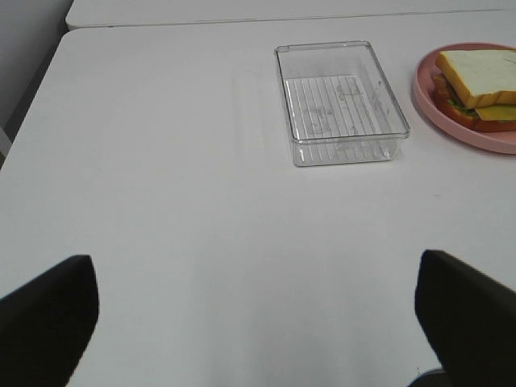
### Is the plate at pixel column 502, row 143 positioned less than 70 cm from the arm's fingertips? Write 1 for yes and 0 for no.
1

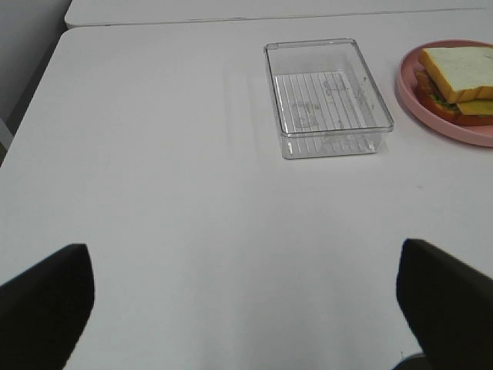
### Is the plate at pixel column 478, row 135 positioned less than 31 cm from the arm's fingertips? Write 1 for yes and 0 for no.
0

